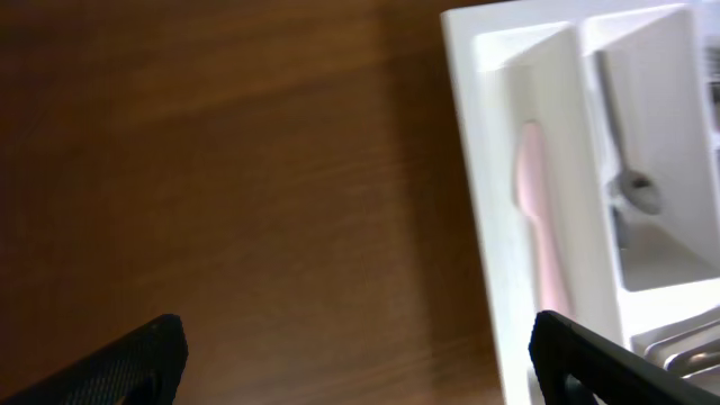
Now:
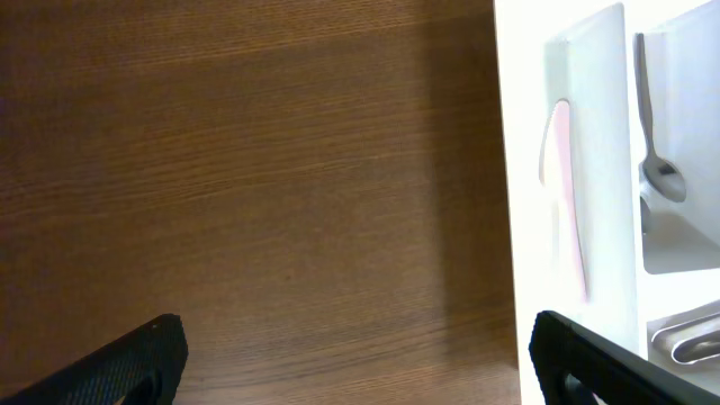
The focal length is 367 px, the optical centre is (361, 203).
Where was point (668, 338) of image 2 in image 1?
[661, 352]
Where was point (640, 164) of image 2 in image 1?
[613, 179]
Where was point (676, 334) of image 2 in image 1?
[669, 348]
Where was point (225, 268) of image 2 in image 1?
[211, 310]
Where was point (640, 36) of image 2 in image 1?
[602, 53]
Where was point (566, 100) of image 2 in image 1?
[534, 121]
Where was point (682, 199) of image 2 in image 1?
[657, 211]
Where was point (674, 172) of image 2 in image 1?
[648, 185]
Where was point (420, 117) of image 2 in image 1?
[390, 149]
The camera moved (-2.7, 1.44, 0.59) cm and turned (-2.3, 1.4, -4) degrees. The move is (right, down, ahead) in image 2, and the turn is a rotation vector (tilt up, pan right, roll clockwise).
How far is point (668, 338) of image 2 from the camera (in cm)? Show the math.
In image 1: (661, 352)
Lens distortion: small
With the camera's turn undone = (661, 352) rotated by (2.3, -1.4, 4) degrees = (632, 352)
Parallax in x = 632 - 668 = -36 px
Pixels from centre = 632 - 361 = 271 px
Depth = (focal length * move right - pixels from centre * move ahead) / parallax = (367 * (-2.7) - 271 * 0.59) / (-36) = (-990.9 - 159.89) / (-36) = -1150.79 / (-36) = 32.0 cm
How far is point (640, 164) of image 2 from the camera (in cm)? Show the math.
In image 1: (613, 179)
Lens distortion: small
With the camera's turn undone = (613, 179) rotated by (2.3, -1.4, 4) degrees = (602, 182)
Parallax in x = 602 - 640 = -38 px
Pixels from centre = 602 - 361 = 241 px
Depth = (focal length * move right - pixels from centre * move ahead) / parallax = (367 * (-2.7) - 241 * 0.59) / (-38) = (-990.9 - 142.19) / (-38) = -1133.09 / (-38) = 29.8 cm
